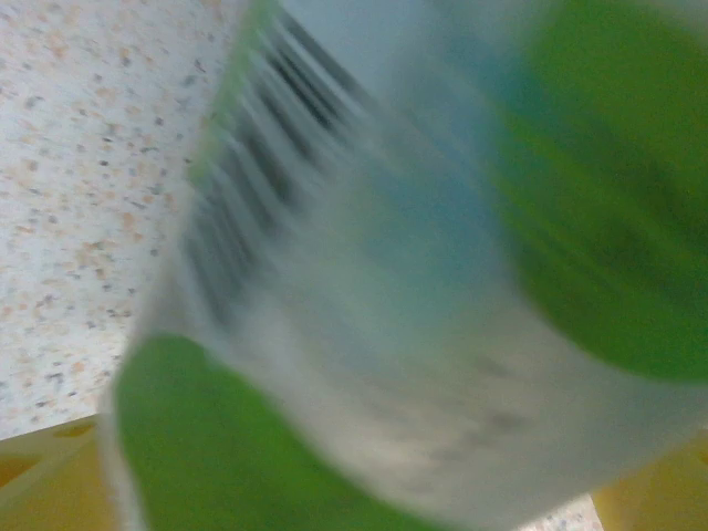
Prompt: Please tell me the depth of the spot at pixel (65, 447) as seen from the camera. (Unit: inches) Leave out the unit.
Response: 2.8

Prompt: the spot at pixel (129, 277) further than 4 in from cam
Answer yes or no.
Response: Yes.

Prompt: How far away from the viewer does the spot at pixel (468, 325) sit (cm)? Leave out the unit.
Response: 10.2

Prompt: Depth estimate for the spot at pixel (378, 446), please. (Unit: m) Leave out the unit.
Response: 0.112

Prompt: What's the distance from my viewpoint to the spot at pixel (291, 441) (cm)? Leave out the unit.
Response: 11.6

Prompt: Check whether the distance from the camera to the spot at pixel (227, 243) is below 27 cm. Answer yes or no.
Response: Yes.

